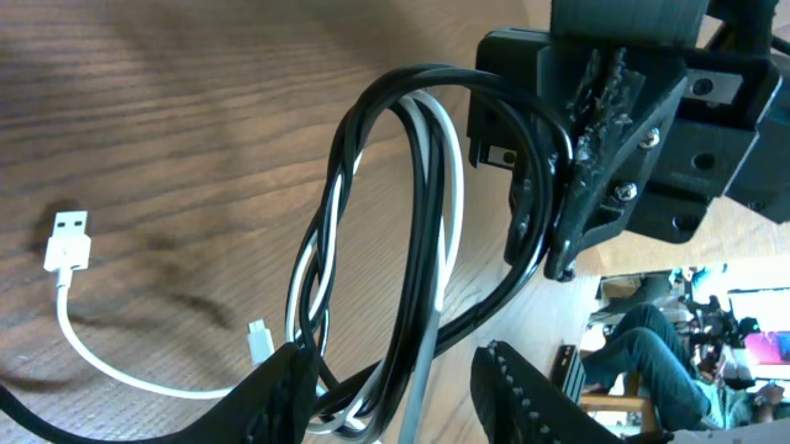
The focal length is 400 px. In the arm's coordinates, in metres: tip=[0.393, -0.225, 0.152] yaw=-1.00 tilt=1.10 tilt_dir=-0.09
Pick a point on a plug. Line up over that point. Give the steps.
Plug: pixel (67, 254)
Going straight down, the gripper lands at: (139, 358)
Error right in the image ≈ -0.038 m
Error up in the image ≈ 0.044 m
Image right, in the arm's axes = (cos(yaw), sin(yaw)) = (cos(-1.00), sin(-1.00)) = (0.540, -0.841)
Image up, in the arm's axes = (-sin(yaw), cos(yaw)) = (0.841, 0.540)
Move = error right × image right + error up × image up = -0.038 × (0.540, -0.841) + 0.044 × (0.841, 0.540) = (0.016, 0.056) m
Goal = tip + move = (0.393, -0.225) + (0.016, 0.056) = (0.409, -0.169) m
Length of the move = √(0.016² + 0.056²) = 0.058 m
Lined up already (within 0.02 m)? 0.058 ≥ 0.02, so no
